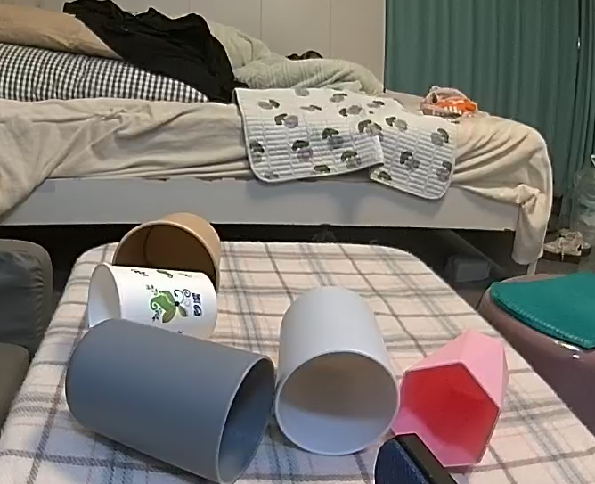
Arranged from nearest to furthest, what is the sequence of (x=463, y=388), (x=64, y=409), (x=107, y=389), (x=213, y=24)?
(x=107, y=389), (x=463, y=388), (x=64, y=409), (x=213, y=24)

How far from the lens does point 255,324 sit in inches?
17.95

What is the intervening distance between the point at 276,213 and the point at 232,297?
3.605ft

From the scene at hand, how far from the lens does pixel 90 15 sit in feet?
5.516

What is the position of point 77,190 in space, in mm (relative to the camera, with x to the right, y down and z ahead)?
(-610, -151, 1443)

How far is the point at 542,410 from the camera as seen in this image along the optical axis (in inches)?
14.40

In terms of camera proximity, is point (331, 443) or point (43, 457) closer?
point (43, 457)

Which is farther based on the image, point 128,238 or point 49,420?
point 128,238

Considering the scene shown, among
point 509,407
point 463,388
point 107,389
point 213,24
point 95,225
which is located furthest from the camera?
point 213,24

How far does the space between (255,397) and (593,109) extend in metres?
3.931

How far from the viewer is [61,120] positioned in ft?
4.682

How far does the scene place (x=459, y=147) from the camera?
1677 millimetres

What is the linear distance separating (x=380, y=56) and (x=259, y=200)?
1.941 metres

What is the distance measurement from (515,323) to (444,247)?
1.580m

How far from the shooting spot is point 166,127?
149.2cm

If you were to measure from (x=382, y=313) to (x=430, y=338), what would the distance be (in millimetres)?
56

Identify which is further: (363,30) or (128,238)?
(363,30)

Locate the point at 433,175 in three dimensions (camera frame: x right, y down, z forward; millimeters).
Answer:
(428, -206, 1666)

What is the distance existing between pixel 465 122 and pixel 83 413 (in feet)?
5.542

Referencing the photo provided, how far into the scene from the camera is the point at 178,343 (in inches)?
10.94

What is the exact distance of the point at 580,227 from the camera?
2.769m

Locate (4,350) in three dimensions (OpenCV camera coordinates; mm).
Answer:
(-428, 161, 717)

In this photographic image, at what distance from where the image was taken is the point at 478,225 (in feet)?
5.797
